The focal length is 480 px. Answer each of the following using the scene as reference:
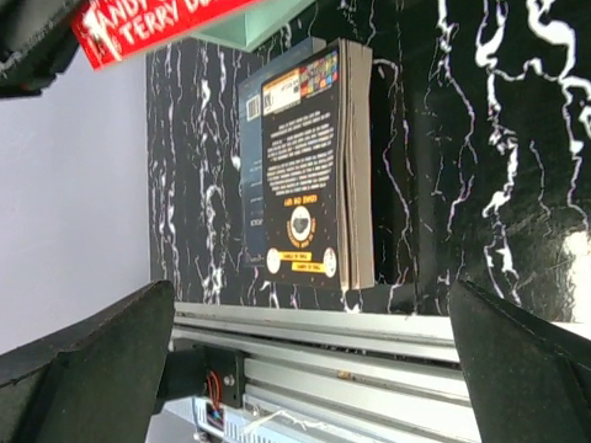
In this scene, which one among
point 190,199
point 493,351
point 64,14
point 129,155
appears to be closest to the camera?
point 493,351

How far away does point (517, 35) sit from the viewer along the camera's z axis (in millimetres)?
302

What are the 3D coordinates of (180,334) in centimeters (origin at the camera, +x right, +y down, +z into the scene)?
(-17.3, 17.0, 73.0)

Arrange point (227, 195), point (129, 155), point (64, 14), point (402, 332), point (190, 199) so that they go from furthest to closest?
point (129, 155) > point (190, 199) > point (227, 195) > point (402, 332) > point (64, 14)

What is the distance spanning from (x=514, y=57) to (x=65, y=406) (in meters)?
0.315

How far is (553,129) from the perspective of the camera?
28.2cm

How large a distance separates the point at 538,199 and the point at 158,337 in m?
0.247

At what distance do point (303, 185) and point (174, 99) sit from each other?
0.435 m

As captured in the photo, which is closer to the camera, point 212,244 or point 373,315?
point 373,315

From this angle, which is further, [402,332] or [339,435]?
[339,435]

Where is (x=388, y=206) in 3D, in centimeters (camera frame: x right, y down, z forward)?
(7.6, -1.2, 39.2)

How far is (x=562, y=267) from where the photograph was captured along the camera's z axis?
10.88 inches

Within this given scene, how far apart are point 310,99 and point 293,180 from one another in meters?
0.072

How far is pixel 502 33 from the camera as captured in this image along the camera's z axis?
31.0 centimetres

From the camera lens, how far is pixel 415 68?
1.213ft

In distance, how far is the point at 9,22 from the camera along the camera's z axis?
0.258 metres

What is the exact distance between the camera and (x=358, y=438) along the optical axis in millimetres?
412

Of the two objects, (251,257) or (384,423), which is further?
(251,257)

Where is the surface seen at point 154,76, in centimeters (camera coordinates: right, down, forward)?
(-24.2, -24.8, 84.1)

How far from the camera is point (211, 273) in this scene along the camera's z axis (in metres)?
0.656

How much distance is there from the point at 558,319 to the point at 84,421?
0.270 metres

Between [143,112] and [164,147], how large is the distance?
0.133 m

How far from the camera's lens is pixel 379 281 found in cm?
39.9
